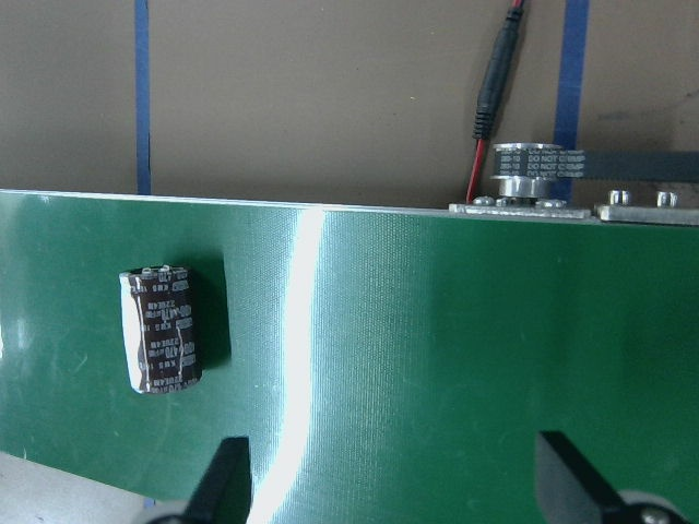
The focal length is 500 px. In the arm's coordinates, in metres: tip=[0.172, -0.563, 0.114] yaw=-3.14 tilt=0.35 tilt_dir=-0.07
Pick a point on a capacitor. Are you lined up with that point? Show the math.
Capacitor: at (164, 365)
Spot straight below the gripper: (422, 399)
Gap right in the image ~ -0.109 m
Gap up in the image ~ 0.011 m
Image right, in the arm's axes = (cos(yaw), sin(yaw)) = (cos(-3.14), sin(-3.14)) = (-1.000, -0.002)
Image up, in the arm's axes = (-sin(yaw), cos(yaw)) = (0.002, -1.000)
Move = gap right * image right + gap up * image up = -0.109 * (-1.000, -0.002) + 0.011 * (0.002, -1.000) = (0.109, -0.011) m
Target = tip + move = (0.172, -0.563) + (0.109, -0.011) = (0.281, -0.574) m
Length of the move = sqrt(0.109**2 + (-0.011)**2) = 0.110 m
Lined up (within 0.02 m)? 0.110 >= 0.02, so no
